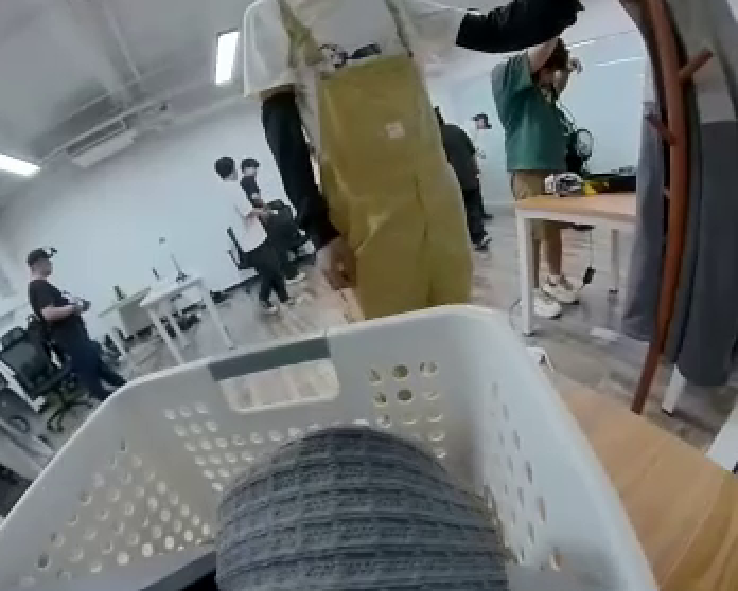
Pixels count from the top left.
Query: Tell me the depth offset from the basket at pixel x=336, y=350 to pixel x=121, y=297. No need to be exact. Tell me briefly.
Result: 3610 millimeters.
Query: Tell me the depth offset from pixel x=387, y=382 to pixel x=446, y=240. No need to be exact. Tell me briefly.
Result: 603 millimeters.
Query: Tell me the depth offset from pixel x=32, y=496 to pixel x=325, y=293. No need to be exact. Tell me briefly.
Result: 3407 millimeters.
Query: Give the depth of pixel x=174, y=386 relative to the camera. No need to be exact. Tell me briefly.
Result: Pixel x=174, y=386 sits about 185 millimeters away.
